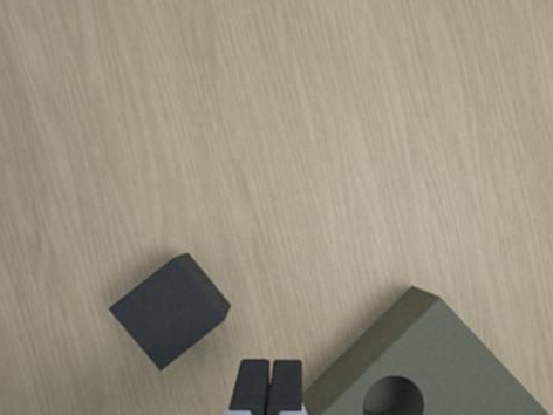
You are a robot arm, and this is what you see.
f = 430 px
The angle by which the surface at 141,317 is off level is 0°.
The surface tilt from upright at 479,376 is 90°.
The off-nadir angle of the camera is 3°.
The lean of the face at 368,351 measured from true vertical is 0°.
